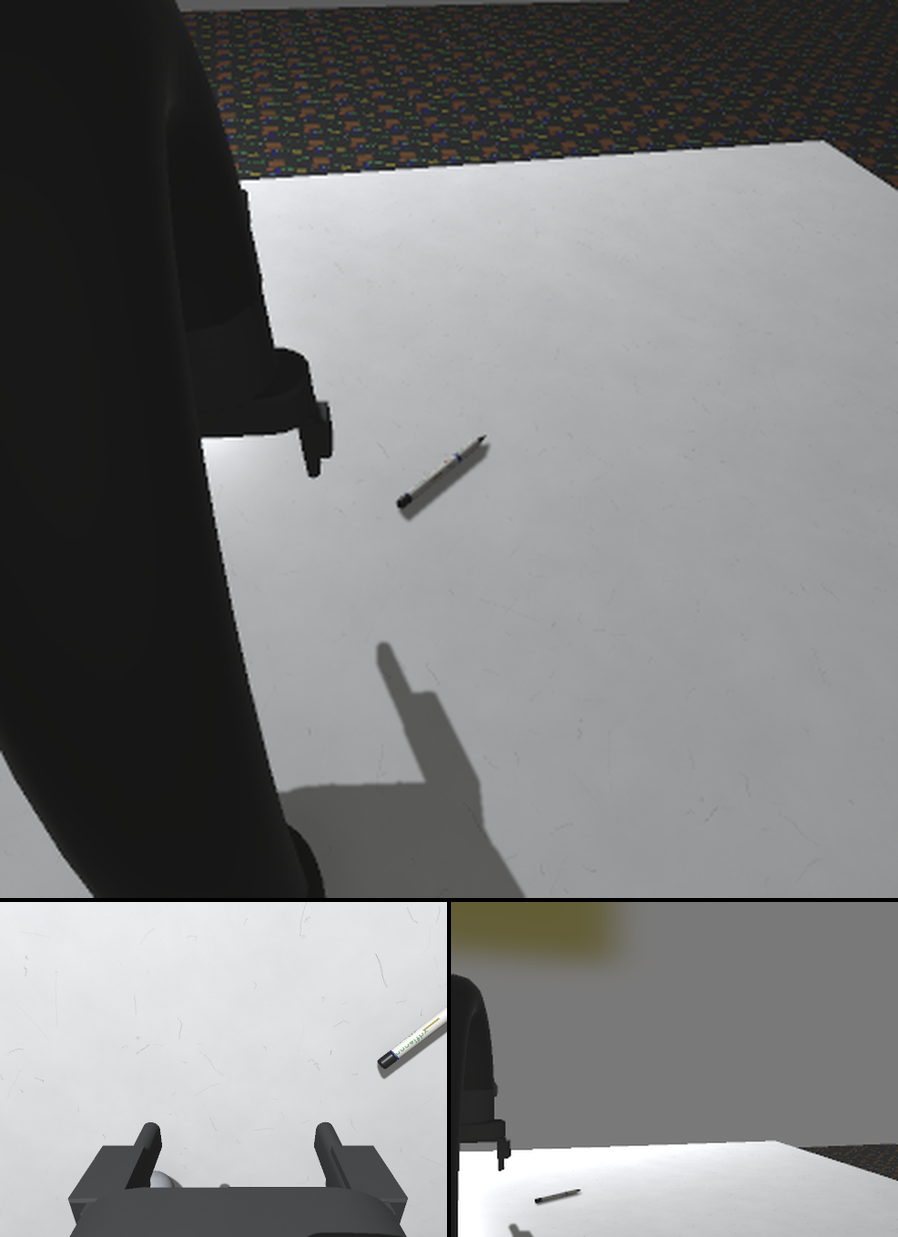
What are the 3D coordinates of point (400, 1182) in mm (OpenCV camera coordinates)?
(160, 103, 257)

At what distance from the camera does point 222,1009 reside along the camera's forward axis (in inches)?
7.88

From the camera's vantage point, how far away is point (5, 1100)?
23.0cm

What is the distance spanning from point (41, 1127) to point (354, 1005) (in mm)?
253

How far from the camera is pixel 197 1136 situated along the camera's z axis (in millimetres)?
241

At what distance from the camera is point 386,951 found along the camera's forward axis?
0.602 feet

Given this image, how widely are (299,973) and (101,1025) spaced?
138 mm

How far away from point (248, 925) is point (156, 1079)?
12.3 cm

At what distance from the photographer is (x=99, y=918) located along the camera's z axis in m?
0.181

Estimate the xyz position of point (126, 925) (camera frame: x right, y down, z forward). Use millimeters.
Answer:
(-58, -87, 182)

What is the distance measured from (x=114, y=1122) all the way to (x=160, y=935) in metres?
0.143

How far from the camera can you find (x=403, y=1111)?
22.8 centimetres

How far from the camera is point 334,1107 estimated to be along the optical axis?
22.8 centimetres

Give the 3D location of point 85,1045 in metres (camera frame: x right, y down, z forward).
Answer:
(-0.097, -0.017, 0.212)

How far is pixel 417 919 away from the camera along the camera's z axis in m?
0.176

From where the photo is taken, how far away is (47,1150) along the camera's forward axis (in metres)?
0.247
